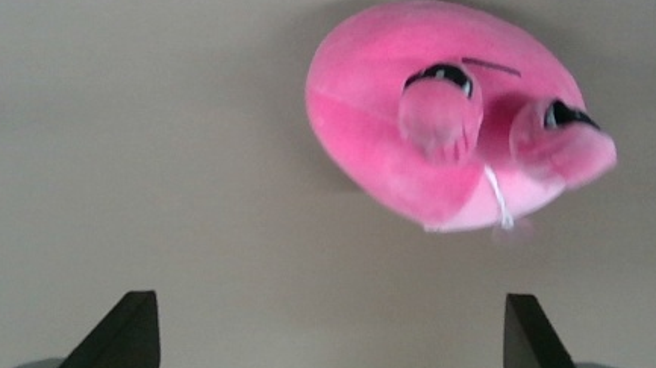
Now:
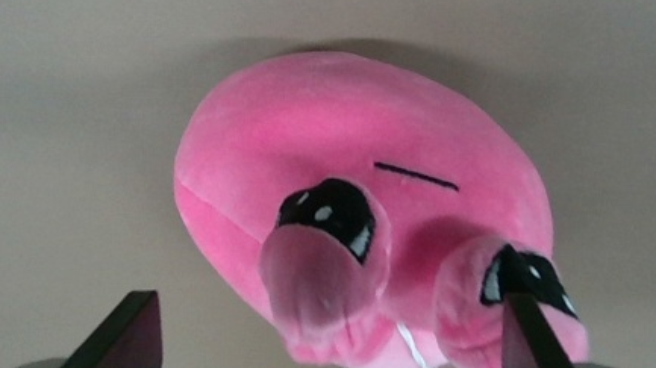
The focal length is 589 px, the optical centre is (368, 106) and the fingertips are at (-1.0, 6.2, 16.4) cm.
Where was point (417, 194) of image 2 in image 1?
[493, 78]
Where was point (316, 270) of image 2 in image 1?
[443, 100]
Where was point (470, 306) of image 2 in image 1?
[537, 131]
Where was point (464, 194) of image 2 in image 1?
[524, 79]
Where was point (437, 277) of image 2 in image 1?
[511, 127]
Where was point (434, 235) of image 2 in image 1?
[506, 104]
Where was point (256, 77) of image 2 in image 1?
[367, 16]
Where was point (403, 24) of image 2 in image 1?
out of view
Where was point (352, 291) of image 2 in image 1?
[465, 114]
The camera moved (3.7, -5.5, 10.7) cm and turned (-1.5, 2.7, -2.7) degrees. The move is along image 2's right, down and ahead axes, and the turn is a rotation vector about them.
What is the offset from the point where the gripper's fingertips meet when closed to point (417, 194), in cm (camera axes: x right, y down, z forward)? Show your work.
In image 1: (493, 78)
Lens distortion: small
Corrected for the turn = (493, 78) rotated by (1.5, -2.7, 2.7) degrees = (466, 68)
Shift in y = 68 - 194 = -126 px
Pixels from centre = 68 - 106 = -38 px
Depth = (focal length × move down - pixels from centre × move ahead) / shift = (589 × (-5.5) - (-38) × 10.7) / (-126) = (-3239.5 - (-406.6)) / (-126) = -2832.9 / (-126) = 22.5 cm
Right of the camera = (x - centre x) × depth / focal length = (417 - 368) × 22.5 / 589 = 1.9 cm
Down from the camera = (y - centre y) × depth / focal length = (194 - 106) × 22.5 / 589 = 3.4 cm
Offset = (right, down, depth) - fingertips = (1.9, 3.4, 22.5) - (-1.0, 6.2, 16.4) = (2.9, -2.8, 6.1) cm
Between the fingers? no
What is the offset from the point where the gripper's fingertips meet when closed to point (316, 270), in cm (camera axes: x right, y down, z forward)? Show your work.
In image 1: (443, 100)
Lens distortion: small
Corrected for the turn = (443, 100) rotated by (1.5, -2.7, 2.7) degrees = (416, 88)
Shift in y = 88 - 270 = -182 px
Pixels from centre = 88 - 106 = -18 px
Depth = (focal length × move down - pixels from centre × move ahead) / shift = (589 × (-5.5) - (-18) × 10.7) / (-182) = (-3239.5 - (-192.6)) / (-182) = -3046.9 / (-182) = 16.7 cm
Right of the camera = (x - centre x) × depth / focal length = (316 - 368) × 16.7 / 589 = -1.5 cm
Down from the camera = (y - centre y) × depth / focal length = (270 - 106) × 16.7 / 589 = 4.6 cm
Offset = (right, down, depth) - fingertips = (-1.5, 4.6, 16.7) - (-1.0, 6.2, 16.4) = (-0.5, -1.6, 0.3) cm
Between the fingers? maybe
